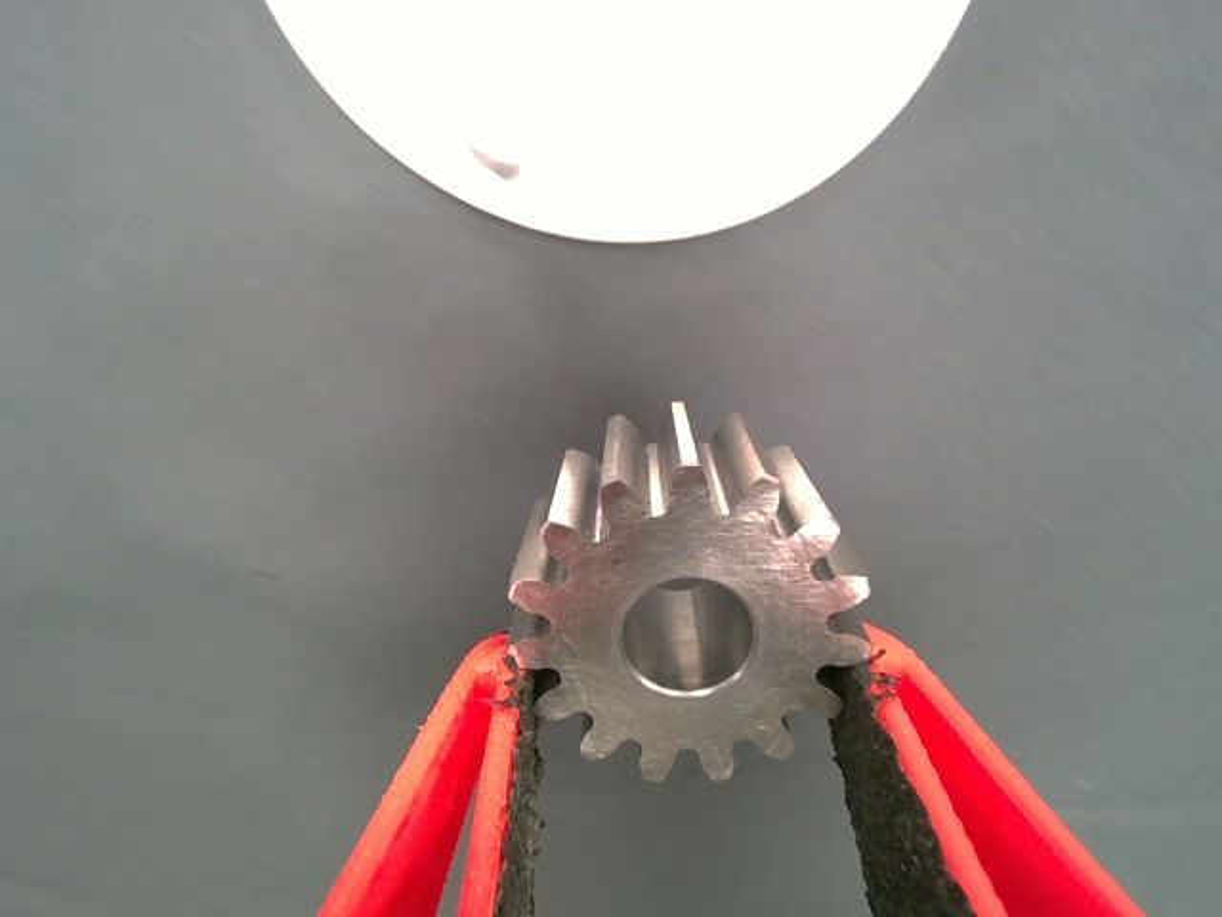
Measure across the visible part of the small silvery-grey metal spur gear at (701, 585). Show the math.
Real size: about 3.6 cm
Endpoints: (543, 668), (831, 518)
Apparent size = sqrt((831 - 543)^2 + (668 - 518)^2) = 325 px
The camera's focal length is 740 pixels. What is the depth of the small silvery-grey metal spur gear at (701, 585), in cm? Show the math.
Depth = focal length * real size / apparent size = 740 * 3.6 / 325 = 8.2 cm
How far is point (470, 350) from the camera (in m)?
0.160
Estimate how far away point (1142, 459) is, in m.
0.172
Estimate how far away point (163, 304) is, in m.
0.155
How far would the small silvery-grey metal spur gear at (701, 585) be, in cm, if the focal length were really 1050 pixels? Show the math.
Depth = focal length * real size / apparent size = 1050 * 3.6 / 325 = 11.6 cm
